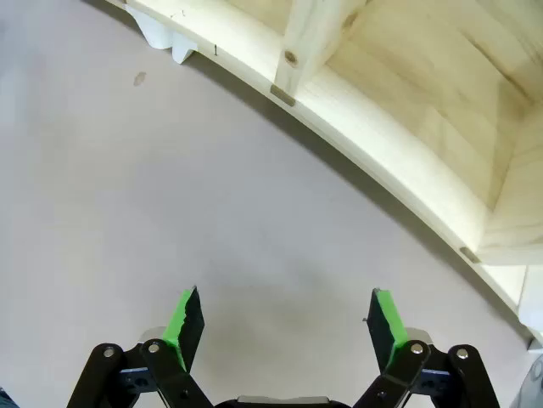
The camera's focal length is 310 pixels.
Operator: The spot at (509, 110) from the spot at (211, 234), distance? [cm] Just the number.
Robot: 30.9
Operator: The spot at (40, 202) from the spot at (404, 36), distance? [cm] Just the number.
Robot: 37.0
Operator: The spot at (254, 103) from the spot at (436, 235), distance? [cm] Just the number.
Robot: 21.9
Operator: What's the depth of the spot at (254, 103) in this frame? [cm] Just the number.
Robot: 27.3
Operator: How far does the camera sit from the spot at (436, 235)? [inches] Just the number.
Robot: 10.8
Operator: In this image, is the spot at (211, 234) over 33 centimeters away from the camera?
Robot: No.
